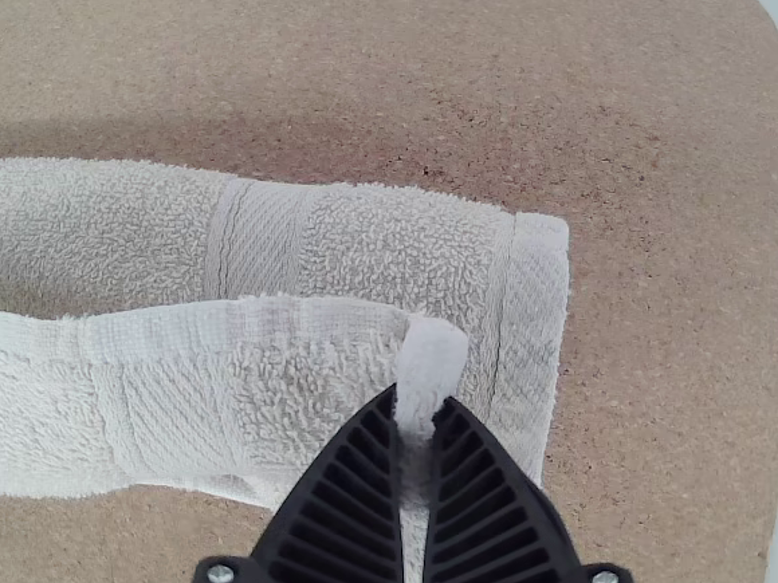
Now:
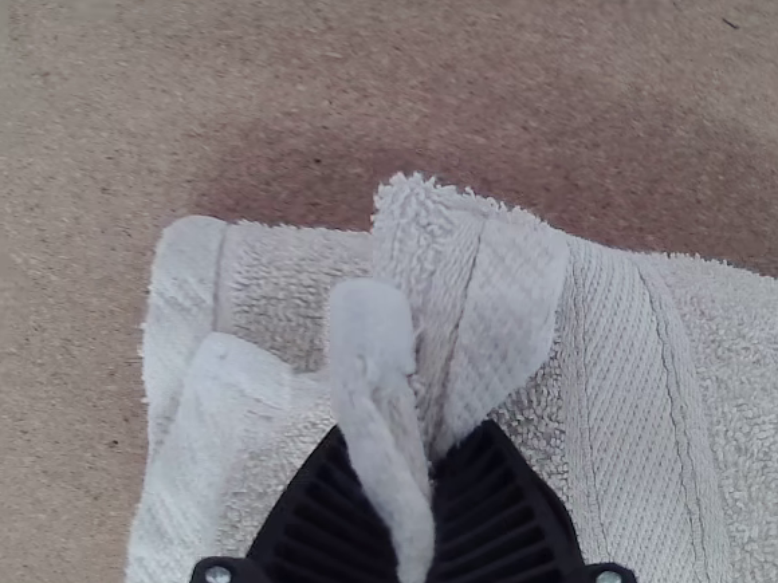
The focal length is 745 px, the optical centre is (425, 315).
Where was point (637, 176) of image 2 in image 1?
[219, 63]
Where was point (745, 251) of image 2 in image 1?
[308, 106]
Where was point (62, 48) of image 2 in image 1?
out of view
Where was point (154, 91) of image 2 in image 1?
out of view
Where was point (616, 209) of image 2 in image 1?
[197, 86]
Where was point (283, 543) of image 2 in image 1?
on the gripper
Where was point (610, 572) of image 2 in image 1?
on the gripper
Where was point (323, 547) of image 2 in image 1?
on the gripper
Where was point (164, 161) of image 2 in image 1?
out of view
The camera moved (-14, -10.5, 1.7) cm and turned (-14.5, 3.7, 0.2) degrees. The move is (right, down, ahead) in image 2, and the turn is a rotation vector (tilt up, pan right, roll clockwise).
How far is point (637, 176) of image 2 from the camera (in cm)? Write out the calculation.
Same point in image 1: (219, 63)
Lens distortion: too large to triangulate
Estimated depth: about 18.1 cm
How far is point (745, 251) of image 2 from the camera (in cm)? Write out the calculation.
Same point in image 1: (308, 106)
Lens distortion: too large to triangulate
Estimated depth: about 18.5 cm
